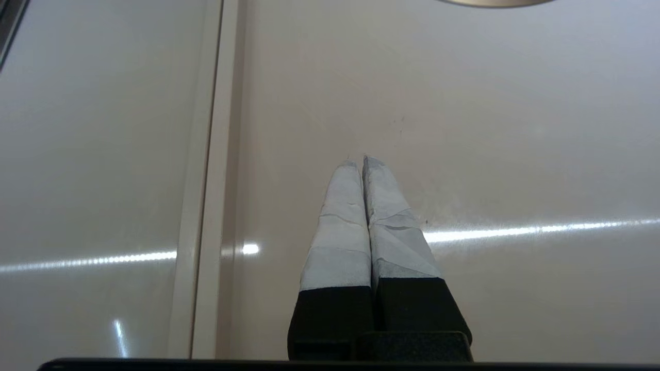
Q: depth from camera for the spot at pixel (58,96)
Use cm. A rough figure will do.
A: That's 30 centimeters.
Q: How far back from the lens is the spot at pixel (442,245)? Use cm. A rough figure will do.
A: 25 centimeters.
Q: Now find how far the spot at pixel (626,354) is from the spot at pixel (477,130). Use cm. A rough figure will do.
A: My estimate is 18 centimeters.
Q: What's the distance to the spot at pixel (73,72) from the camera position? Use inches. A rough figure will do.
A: Somewhere near 12 inches.
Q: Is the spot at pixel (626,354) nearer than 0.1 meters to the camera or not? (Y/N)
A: N
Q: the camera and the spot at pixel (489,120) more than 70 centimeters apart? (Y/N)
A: N
